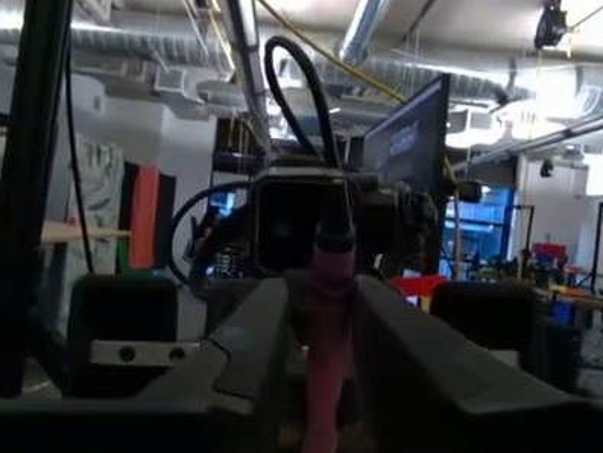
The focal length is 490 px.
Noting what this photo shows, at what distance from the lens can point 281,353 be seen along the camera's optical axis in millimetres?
84

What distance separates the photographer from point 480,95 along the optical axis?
4632mm

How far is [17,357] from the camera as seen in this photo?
0.457 meters

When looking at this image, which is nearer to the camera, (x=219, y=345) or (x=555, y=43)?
(x=219, y=345)

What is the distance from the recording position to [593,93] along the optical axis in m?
4.277

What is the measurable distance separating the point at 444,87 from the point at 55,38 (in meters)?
0.673

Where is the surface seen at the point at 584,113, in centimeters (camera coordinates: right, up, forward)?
(255.8, 102.9, 458.1)

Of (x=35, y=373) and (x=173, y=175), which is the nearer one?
(x=35, y=373)

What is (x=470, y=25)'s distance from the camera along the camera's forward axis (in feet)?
13.413

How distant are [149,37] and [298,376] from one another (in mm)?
4613

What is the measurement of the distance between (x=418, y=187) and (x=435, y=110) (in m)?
0.149

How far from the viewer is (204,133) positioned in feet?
18.017

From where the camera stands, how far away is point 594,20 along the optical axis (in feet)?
12.397

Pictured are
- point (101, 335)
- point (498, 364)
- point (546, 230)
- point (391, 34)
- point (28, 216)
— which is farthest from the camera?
point (546, 230)

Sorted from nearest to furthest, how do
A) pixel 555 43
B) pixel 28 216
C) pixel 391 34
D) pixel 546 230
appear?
pixel 28 216
pixel 555 43
pixel 391 34
pixel 546 230

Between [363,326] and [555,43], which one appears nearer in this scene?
[363,326]

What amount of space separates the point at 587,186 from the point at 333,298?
18.972 feet

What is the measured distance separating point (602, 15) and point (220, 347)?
457.5cm

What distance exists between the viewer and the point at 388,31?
4365mm

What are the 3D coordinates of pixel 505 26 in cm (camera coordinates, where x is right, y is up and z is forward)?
(165.0, 162.6, 405.4)

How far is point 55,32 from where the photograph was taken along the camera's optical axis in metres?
0.459

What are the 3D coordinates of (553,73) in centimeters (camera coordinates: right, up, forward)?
(215.8, 131.2, 431.1)

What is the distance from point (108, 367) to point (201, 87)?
5.337 meters
